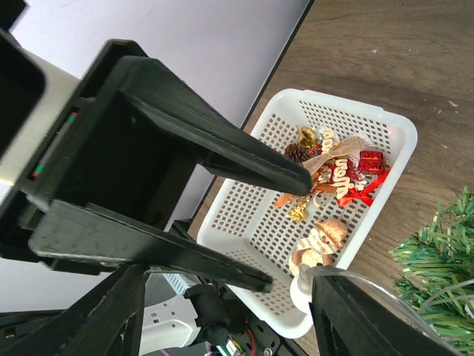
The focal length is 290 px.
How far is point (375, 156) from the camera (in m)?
0.455
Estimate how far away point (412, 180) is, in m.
0.453
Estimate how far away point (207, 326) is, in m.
0.450
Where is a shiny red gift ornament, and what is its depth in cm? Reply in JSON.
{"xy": [371, 163], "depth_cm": 45.7}
